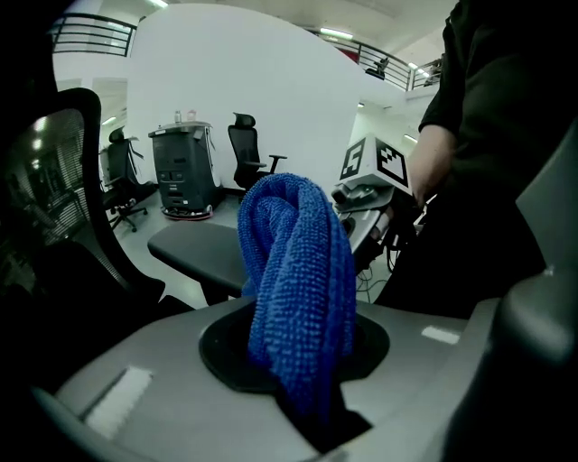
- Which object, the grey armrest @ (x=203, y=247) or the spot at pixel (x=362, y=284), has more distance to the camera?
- The spot at pixel (x=362, y=284)
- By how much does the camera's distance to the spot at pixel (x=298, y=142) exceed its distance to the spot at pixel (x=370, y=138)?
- 4.8 ft
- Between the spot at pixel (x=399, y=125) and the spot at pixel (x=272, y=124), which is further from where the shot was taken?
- The spot at pixel (x=399, y=125)
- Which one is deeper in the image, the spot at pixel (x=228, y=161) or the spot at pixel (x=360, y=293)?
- The spot at pixel (x=228, y=161)
